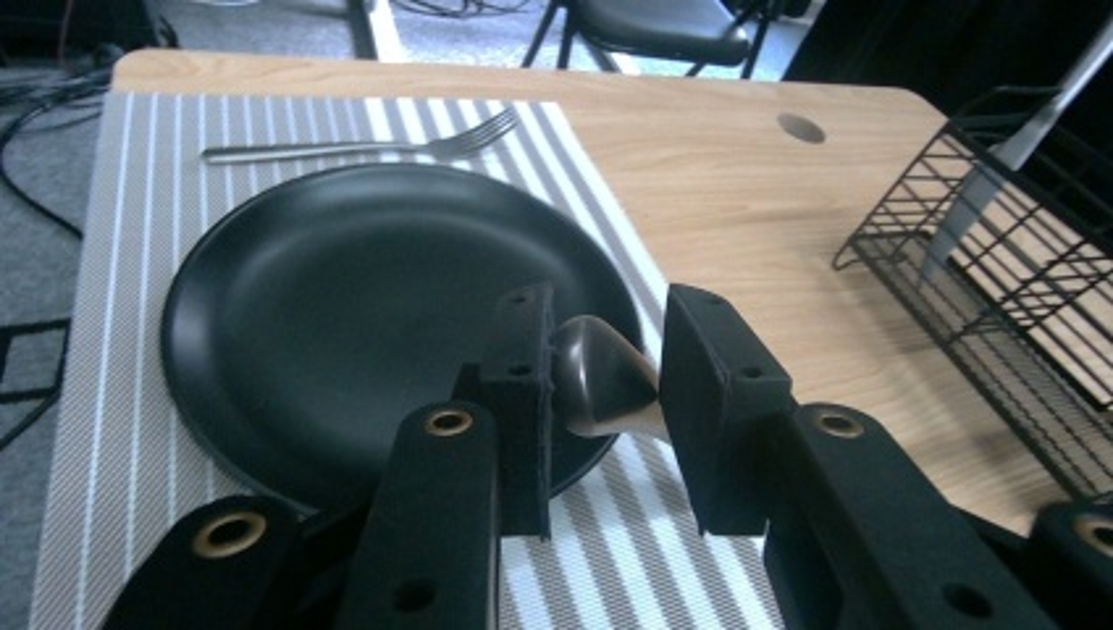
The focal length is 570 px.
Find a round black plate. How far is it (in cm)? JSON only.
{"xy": [329, 303], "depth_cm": 27.7}
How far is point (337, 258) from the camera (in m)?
0.292
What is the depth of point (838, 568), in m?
0.055
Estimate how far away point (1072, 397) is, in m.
0.379
